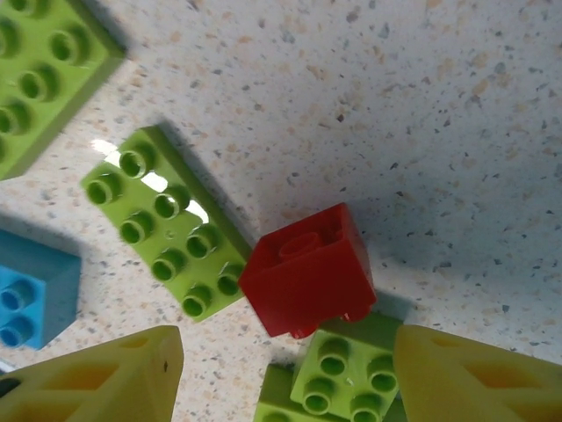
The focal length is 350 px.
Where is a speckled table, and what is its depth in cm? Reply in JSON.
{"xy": [439, 105], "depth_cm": 9.8}
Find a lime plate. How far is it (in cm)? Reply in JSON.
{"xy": [167, 233], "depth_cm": 11.3}
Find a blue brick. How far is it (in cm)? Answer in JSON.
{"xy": [26, 290], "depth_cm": 11.8}
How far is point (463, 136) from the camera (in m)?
0.100
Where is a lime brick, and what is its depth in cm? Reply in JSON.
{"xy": [342, 374], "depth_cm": 10.6}
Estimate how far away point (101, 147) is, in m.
0.118
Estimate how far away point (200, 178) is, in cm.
11.6
